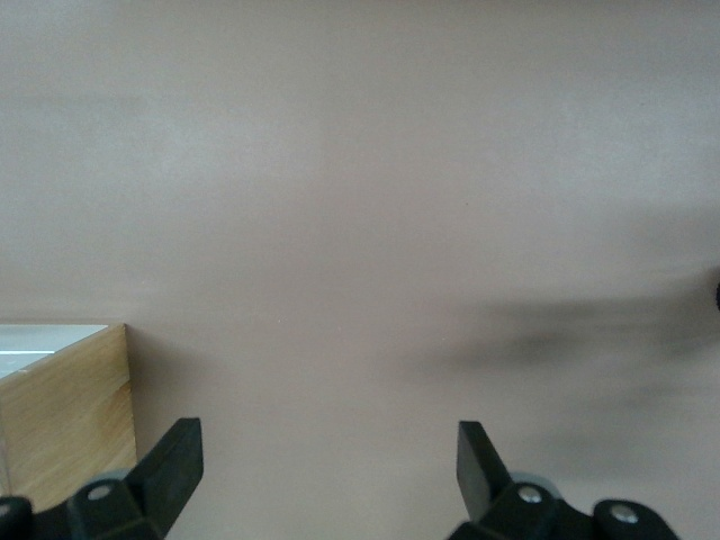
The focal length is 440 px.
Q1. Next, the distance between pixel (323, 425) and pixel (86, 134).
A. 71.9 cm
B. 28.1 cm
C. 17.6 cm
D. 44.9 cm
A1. D

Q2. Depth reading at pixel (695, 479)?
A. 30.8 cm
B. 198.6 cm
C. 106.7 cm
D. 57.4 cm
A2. D

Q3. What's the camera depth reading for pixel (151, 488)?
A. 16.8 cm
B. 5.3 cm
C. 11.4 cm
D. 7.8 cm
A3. C

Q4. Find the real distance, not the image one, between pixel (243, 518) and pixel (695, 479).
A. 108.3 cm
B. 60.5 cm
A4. B

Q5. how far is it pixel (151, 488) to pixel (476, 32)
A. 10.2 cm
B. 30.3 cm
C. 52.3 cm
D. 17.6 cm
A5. C

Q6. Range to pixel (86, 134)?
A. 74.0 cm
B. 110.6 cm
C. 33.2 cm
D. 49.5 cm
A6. D

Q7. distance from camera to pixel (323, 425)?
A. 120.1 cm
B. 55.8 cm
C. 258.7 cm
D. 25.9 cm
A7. B

